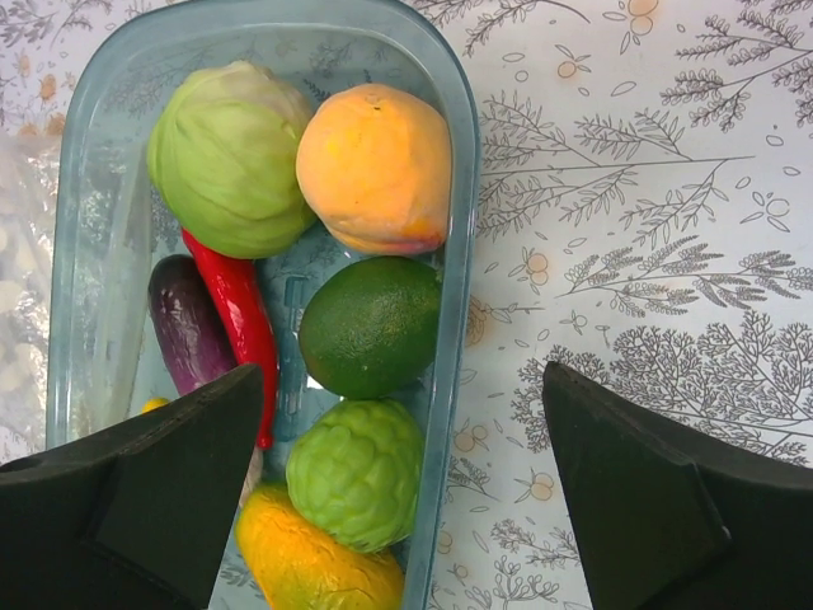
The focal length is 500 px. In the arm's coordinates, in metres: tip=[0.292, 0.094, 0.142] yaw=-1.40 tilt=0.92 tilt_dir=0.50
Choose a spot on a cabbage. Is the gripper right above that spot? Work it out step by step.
Cabbage: at (224, 139)
Where the gripper would land: (458, 355)
Error right in the image ≈ -0.108 m
Error up in the image ≈ 0.097 m
Image right, in the arm's axes = (cos(yaw), sin(yaw)) = (cos(-1.40), sin(-1.40)) = (0.170, -0.985)
Image up, in the arm's axes = (-sin(yaw), cos(yaw)) = (0.985, 0.170)
Move = error right × image right + error up × image up = -0.108 × (0.170, -0.985) + 0.097 × (0.985, 0.170) = (0.077, 0.123) m
New position = tip + move = (0.292, 0.094) + (0.077, 0.123) = (0.369, 0.217) m
Distance to move = √(0.077² + 0.123²) = 0.145 m
Lined up (within 0.02 m)? 0.145 ≥ 0.02, so no
